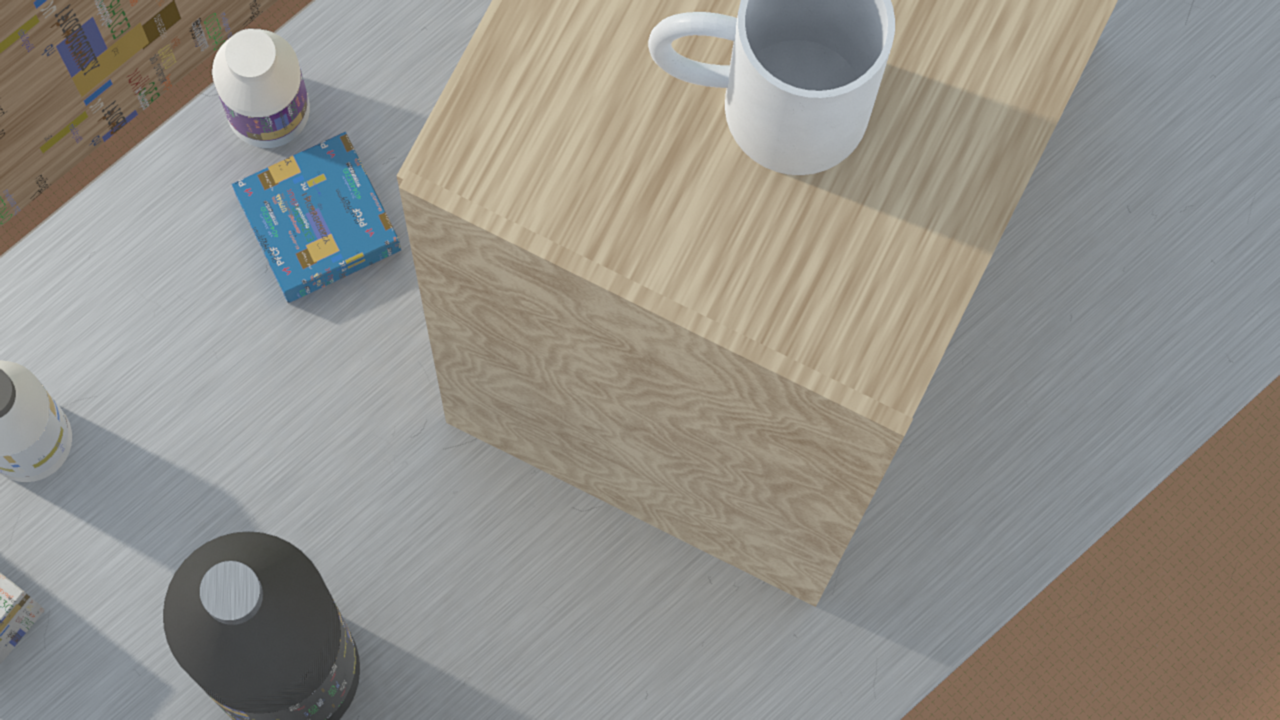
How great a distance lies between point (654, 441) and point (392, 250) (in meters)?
0.327

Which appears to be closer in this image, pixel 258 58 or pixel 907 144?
pixel 907 144

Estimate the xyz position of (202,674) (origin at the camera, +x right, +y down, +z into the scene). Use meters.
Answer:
(-0.229, 0.164, 1.584)

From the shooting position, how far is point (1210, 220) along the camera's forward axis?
1902 mm

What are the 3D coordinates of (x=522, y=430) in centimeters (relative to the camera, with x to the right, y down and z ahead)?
(-6.8, 4.1, 176.6)

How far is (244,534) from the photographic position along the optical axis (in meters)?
1.605

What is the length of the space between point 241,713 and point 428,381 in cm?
27.9

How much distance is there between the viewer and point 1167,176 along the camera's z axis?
75.13 inches

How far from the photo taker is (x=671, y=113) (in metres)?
1.376

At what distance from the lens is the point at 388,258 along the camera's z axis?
1886 mm

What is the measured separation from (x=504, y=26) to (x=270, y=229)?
509mm

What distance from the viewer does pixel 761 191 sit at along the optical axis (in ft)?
4.491

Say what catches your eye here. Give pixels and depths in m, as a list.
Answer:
- mug (797, 59): 1.379 m
- box (317, 217): 1.863 m

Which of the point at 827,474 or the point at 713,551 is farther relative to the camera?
the point at 713,551

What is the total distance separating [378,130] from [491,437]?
8.53 inches

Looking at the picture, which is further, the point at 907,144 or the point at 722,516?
the point at 722,516

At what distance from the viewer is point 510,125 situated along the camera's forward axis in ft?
4.506

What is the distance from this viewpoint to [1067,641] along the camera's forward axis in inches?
109.56
